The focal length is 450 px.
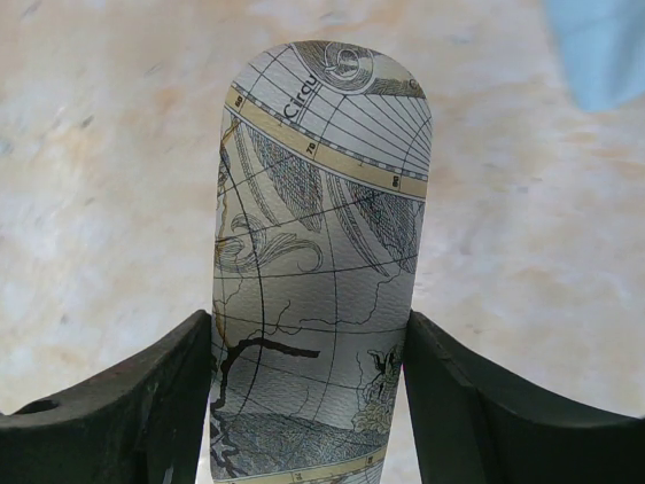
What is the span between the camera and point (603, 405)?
0.787 ft

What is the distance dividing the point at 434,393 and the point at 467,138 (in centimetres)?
14.5

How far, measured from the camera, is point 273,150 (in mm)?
117

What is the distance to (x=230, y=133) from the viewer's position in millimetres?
120

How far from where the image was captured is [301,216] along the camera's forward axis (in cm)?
11.9

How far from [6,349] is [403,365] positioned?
0.21m

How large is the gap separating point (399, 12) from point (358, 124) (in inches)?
4.74

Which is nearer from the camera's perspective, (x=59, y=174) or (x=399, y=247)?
(x=399, y=247)

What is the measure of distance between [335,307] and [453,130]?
0.432ft

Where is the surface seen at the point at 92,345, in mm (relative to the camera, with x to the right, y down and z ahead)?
(-122, 55, 236)

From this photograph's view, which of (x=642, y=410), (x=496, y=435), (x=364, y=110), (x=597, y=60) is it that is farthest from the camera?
(x=642, y=410)

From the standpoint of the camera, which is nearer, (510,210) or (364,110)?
(364,110)

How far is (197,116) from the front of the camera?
21.6cm

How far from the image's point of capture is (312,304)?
122 millimetres

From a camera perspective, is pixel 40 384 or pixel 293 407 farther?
pixel 40 384

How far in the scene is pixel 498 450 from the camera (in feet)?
0.23

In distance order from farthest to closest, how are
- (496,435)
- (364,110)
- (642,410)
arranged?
(642,410)
(364,110)
(496,435)

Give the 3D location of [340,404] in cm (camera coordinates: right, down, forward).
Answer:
(0.5, 4.7, 12.8)

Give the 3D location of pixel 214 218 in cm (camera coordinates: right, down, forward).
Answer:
(-5.4, -1.2, 22.4)

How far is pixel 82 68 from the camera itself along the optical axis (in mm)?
213

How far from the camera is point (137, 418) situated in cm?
7.8

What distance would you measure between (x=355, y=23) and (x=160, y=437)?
7.48 inches

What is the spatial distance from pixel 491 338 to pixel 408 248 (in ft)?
0.44
